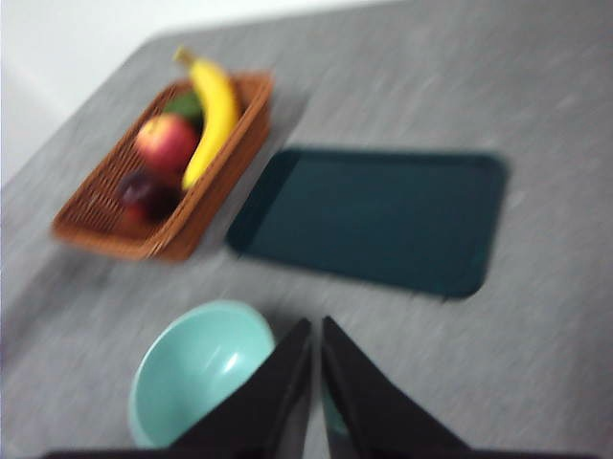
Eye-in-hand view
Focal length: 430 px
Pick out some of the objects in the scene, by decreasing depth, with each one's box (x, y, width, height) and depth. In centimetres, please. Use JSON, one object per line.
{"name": "green avocado", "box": [163, 91, 41, 44], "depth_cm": 56.6}
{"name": "yellow banana", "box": [174, 47, 65, 142], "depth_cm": 53.8}
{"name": "brown wicker basket", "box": [52, 73, 221, 188], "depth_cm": 53.5}
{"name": "red apple", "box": [135, 113, 63, 63], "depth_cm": 52.9}
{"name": "red apple", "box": [117, 169, 64, 53], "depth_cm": 49.1}
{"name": "teal object", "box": [128, 300, 147, 148], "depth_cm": 36.9}

